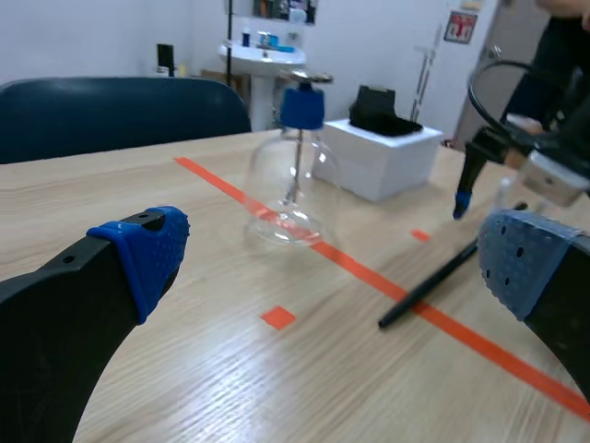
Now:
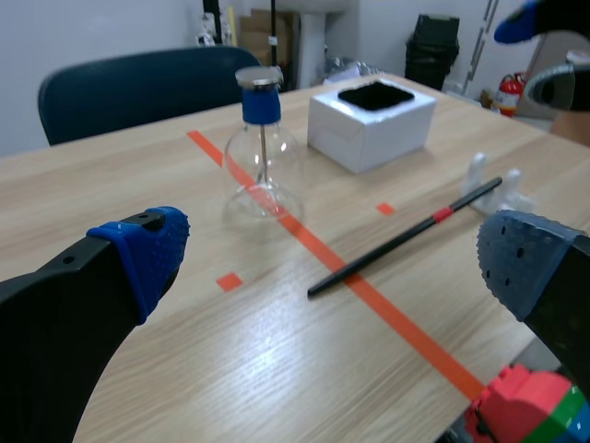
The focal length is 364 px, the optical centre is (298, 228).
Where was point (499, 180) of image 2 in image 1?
[523, 205]
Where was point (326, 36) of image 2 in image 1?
[274, 99]
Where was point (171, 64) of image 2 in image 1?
[148, 91]
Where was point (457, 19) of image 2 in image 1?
[393, 91]
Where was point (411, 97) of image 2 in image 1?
[420, 128]
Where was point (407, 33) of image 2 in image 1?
[350, 101]
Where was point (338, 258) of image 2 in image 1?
[396, 286]
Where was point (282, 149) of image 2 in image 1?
[321, 161]
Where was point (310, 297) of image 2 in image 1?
[383, 329]
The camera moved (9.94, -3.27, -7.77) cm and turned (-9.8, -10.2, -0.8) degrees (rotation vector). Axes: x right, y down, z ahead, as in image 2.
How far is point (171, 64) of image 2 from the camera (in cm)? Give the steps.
Same point in image 1: (148, 91)
Lens distortion: small
Without the rotation = (148, 91) rotated by (9.8, 10.2, 0.8) degrees = (213, 23)
Shift in x = 213 - 171 = 42 px
Pixels from centre = 213 - 298 = -85 px
Depth = (focal length × move right - pixels from centre × move ahead) / shift = (364 × 9.94 - (-85) × (-7.77)) / 42 = (3618.16 - 660.45) / 42 = 2957.71 / 42 = 70.4 cm
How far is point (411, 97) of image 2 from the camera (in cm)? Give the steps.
Same point in image 1: (420, 128)
Lens distortion: small
Without the rotation = (420, 128) rotated by (9.8, 10.2, 0.8) degrees = (512, 47)
Shift in x = 512 - 411 = 101 px
Pixels from centre = 512 - 298 = 214 px
Depth = (focal length × move right - pixels from centre × move ahead) / shift = (364 × 9.94 - 214 × (-7.77)) / 101 = (3618.16 - (-1662.78)) / 101 = 5280.94 / 101 = 52.3 cm
